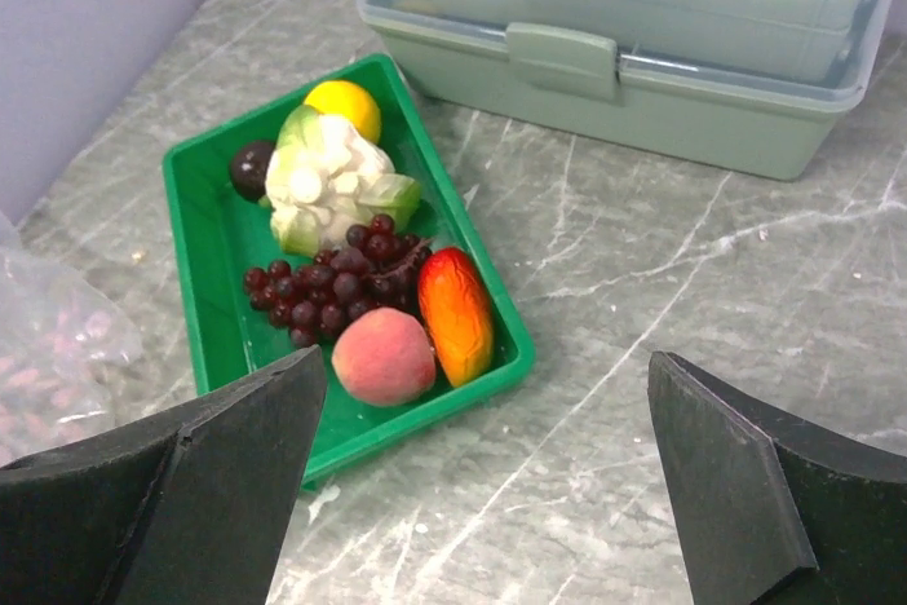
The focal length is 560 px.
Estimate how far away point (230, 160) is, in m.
0.534
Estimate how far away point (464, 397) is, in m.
0.388
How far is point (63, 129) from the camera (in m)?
0.673
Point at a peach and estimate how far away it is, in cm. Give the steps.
Position in the image: (381, 360)
Edges: (339, 382), (428, 337)
Apparent span = √((428 − 339)² + (382 − 337)²) = 100 px
Physical span ≈ 7.2 cm
Distance from the camera = focal length × physical span / apparent span = 560 × 7.2 / 100 = 40.3 cm
